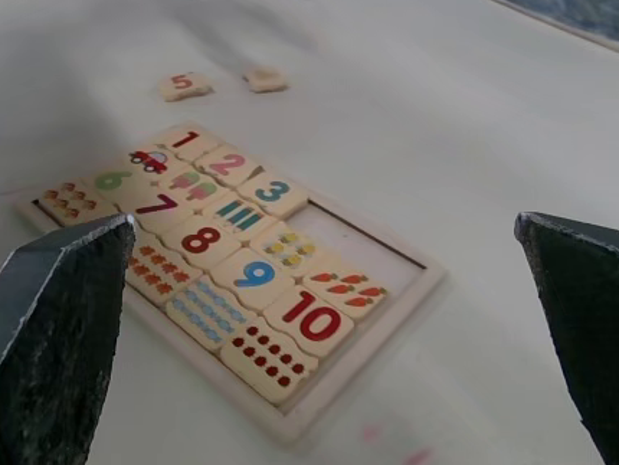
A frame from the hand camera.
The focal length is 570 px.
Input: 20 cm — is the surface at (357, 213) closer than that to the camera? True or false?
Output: False.
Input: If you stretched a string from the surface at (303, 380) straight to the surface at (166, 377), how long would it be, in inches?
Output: 2.2 in.
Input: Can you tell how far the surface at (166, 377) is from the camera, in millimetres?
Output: 232 mm.
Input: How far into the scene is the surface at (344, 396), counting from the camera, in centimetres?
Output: 23.5 cm.
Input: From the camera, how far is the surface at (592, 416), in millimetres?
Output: 86 mm.
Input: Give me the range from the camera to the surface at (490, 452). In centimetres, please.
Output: 22.5 cm.
